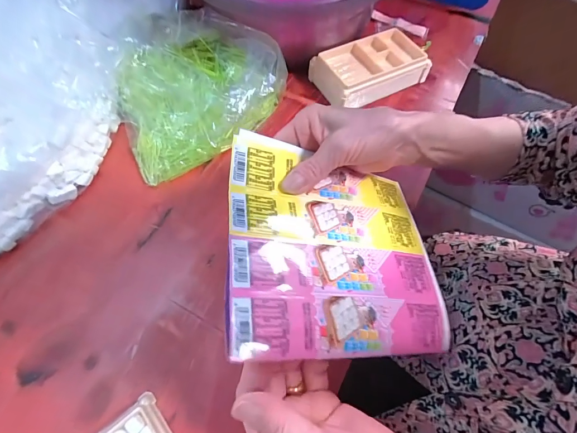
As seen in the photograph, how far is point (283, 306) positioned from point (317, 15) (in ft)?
1.045

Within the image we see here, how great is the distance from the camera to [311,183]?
25.3 cm

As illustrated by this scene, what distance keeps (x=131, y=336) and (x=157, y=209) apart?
128mm

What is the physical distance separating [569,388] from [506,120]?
0.222m

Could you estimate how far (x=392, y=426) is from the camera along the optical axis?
337 millimetres

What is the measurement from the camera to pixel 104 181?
1.184 ft

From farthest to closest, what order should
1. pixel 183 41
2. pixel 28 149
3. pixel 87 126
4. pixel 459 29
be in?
pixel 459 29
pixel 183 41
pixel 87 126
pixel 28 149

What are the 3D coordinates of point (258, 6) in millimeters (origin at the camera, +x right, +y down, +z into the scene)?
(-32, -225, 344)

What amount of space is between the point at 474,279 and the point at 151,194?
14.48 inches

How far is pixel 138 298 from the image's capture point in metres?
0.302

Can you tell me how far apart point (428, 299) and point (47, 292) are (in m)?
0.343

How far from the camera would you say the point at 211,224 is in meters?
0.339

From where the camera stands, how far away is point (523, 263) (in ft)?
1.155

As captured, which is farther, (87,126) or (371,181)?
(87,126)

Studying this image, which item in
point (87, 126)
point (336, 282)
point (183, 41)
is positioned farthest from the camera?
point (183, 41)

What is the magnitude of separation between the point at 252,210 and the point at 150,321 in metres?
0.155

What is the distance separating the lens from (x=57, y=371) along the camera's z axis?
274 mm

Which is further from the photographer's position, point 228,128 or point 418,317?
point 228,128

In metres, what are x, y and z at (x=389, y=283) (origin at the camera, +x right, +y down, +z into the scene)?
(0.077, 0.051, 0.243)

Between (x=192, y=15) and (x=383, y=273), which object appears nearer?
(x=383, y=273)

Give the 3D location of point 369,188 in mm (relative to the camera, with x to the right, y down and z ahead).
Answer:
(73, -25, 291)

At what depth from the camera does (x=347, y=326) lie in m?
0.211

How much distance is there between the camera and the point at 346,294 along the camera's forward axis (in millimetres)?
222
